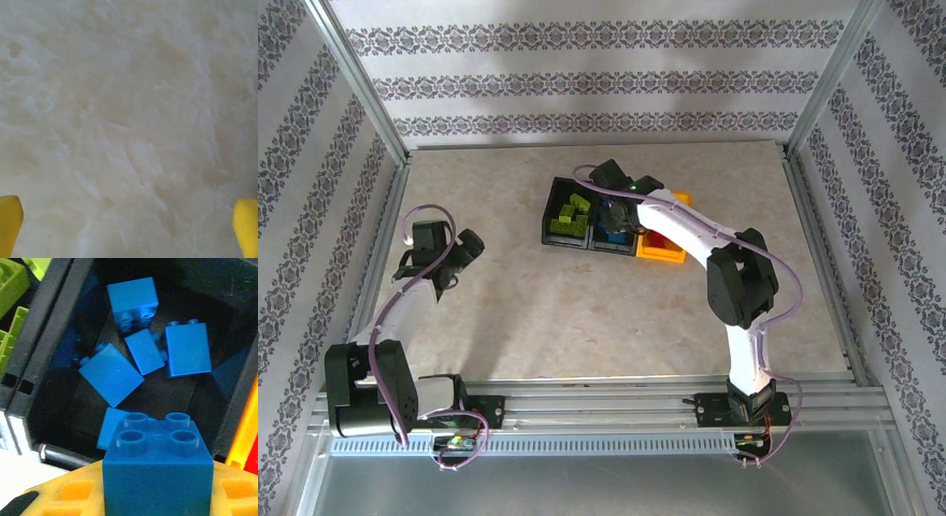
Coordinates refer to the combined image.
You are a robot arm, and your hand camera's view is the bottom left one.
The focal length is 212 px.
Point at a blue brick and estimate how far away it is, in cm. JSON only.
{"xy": [158, 464], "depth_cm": 5.5}
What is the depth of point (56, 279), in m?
0.11
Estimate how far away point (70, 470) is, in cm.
15.3
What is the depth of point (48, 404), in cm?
13.2
